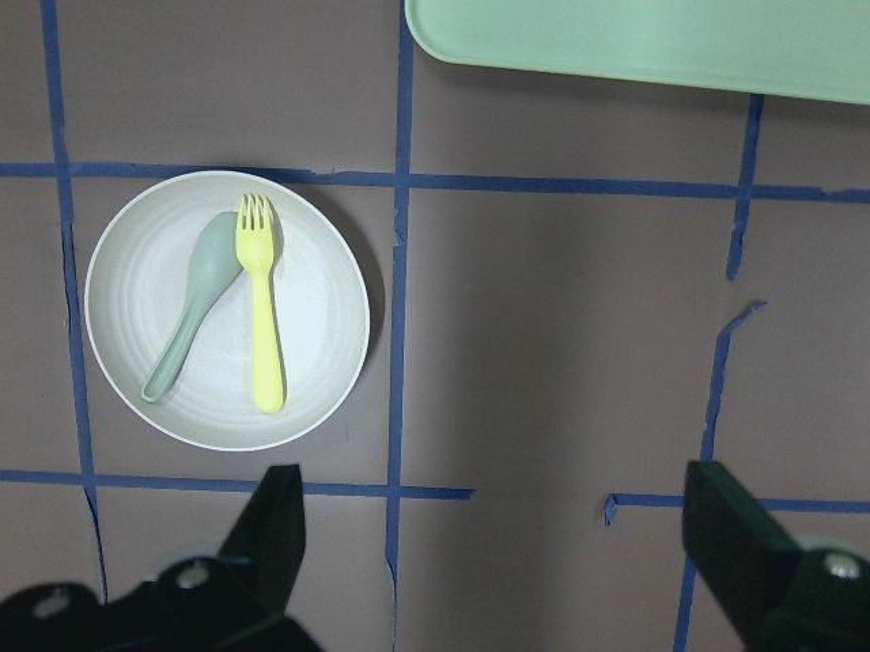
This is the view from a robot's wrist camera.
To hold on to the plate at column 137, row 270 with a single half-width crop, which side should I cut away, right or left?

right

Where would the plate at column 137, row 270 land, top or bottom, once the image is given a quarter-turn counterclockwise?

bottom

